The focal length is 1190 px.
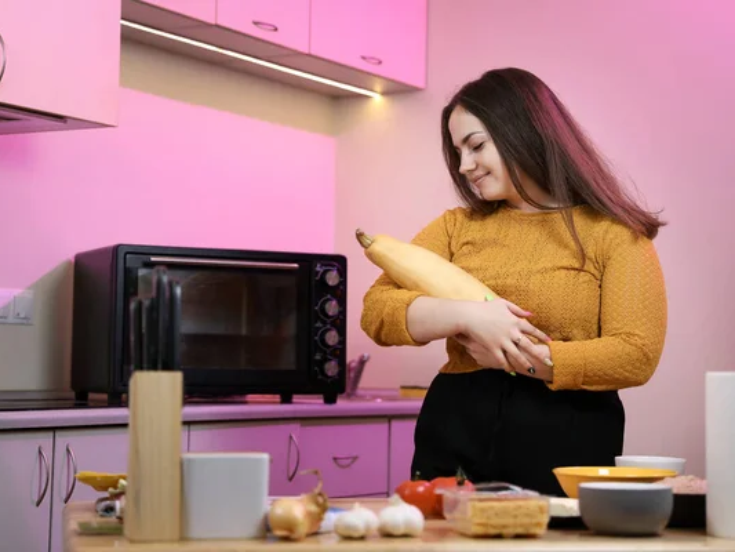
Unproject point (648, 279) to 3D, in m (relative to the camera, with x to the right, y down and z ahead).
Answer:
(0.40, 0.00, 1.71)

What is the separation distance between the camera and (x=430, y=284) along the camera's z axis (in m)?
1.74

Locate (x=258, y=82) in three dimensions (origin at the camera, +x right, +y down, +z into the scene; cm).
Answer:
(-32, -57, 351)

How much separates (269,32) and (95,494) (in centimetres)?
134

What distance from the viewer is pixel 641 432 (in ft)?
10.1

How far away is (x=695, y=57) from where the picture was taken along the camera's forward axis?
3.04 meters

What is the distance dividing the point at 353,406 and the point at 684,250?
94cm

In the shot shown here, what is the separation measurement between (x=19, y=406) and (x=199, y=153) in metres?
1.18

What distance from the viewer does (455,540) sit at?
3.88 feet

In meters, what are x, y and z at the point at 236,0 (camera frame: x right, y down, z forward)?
(-0.33, -0.70, 3.02)

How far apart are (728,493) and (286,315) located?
1761 millimetres

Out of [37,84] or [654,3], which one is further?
[654,3]

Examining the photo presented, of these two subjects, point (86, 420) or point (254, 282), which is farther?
point (254, 282)

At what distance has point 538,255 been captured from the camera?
1831mm

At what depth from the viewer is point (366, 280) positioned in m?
3.65

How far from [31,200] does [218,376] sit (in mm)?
635

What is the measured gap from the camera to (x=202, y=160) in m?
3.34

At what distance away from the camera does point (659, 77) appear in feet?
10.2

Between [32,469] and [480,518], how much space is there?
131 cm

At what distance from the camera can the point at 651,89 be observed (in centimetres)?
312

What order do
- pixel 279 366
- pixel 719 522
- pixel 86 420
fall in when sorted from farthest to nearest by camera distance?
pixel 279 366, pixel 86 420, pixel 719 522

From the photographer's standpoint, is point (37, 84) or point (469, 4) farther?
point (469, 4)

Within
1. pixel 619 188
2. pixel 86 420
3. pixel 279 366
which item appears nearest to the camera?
pixel 619 188
